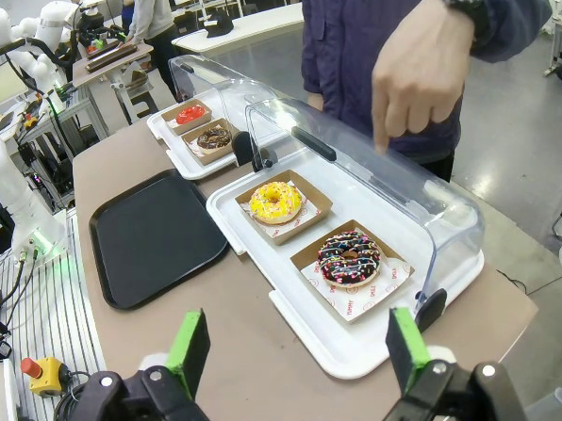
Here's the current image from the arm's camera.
Please tell me the depth of point (500, 194) as seen from the camera. Spell it out.
One hundred forty-seven centimetres.
Which one's nearer, point (524, 213) or point (284, 250)?
Point (284, 250).
depth of point (517, 185) relative to point (335, 244), how much more
Spell it out.
Ninety-eight centimetres.
If I'm looking through this camera, how far away is point (553, 172)? Spell it out.
One hundred forty-four centimetres.
i need the depth for point (163, 323)
Spell it out.
Fifty-one centimetres.
How far is point (335, 244) located from point (517, 185)? Spell it out.
One hundred fifty-one centimetres.
